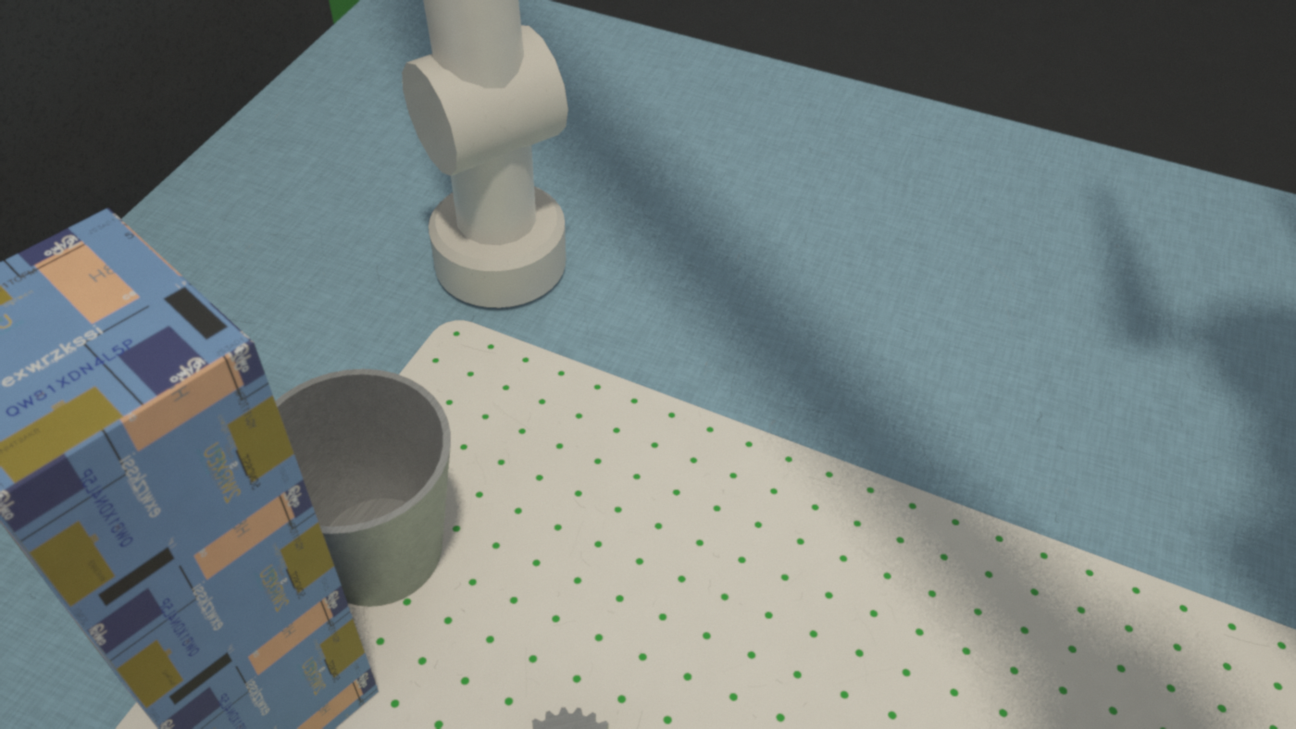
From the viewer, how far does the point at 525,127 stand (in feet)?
1.725

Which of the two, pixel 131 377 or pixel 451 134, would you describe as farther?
pixel 451 134

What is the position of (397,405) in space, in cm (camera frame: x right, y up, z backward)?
(-10.6, -1.7, -47.0)

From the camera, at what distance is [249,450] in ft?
1.030

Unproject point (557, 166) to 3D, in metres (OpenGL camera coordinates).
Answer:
(-0.055, 0.121, -0.678)

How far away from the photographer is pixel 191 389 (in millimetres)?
285

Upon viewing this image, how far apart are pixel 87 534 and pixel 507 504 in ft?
0.800

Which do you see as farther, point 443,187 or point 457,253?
point 443,187

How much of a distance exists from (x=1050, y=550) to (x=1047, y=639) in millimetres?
46

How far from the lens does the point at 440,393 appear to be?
0.557 meters

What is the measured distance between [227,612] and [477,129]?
253 millimetres

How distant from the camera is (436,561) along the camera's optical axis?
0.487 m

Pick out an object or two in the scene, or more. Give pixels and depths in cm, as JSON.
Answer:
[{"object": "cup", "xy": [370, 474], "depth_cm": 50.0}]

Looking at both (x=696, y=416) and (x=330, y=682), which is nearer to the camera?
(x=330, y=682)

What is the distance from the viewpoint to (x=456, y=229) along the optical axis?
1.928 feet

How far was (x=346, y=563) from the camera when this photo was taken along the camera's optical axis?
43.8cm

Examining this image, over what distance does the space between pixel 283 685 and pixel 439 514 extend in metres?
0.091

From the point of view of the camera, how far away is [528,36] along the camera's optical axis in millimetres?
526
